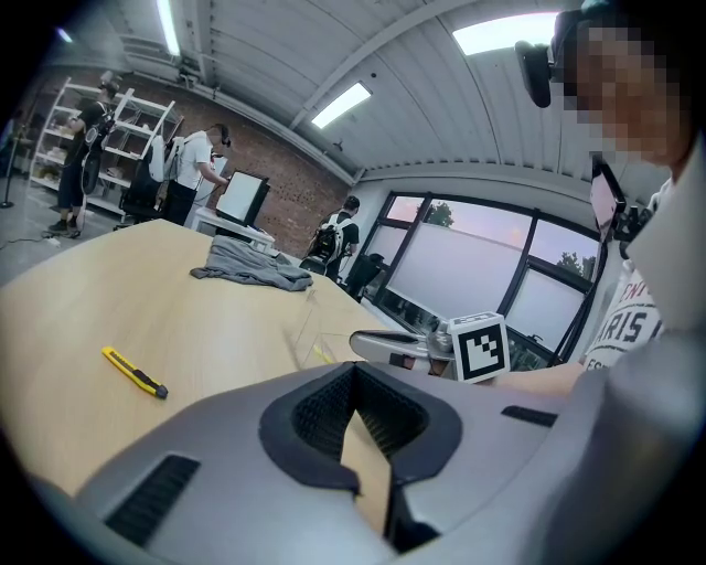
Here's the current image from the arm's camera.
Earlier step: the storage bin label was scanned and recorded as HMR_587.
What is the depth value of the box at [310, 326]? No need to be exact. 0.3 meters
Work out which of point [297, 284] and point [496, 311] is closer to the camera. Point [297, 284]
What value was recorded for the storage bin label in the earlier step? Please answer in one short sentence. The storage bin label was recorded as HMR_587.
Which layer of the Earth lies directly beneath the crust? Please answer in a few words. The mantle
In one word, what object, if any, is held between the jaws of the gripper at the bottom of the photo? Nothing
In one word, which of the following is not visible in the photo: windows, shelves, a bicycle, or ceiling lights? Bicycle
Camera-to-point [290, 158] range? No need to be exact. 3.0 meters
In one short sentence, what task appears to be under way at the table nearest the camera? A person appears to be using hand-held grippers to handle items on a table.
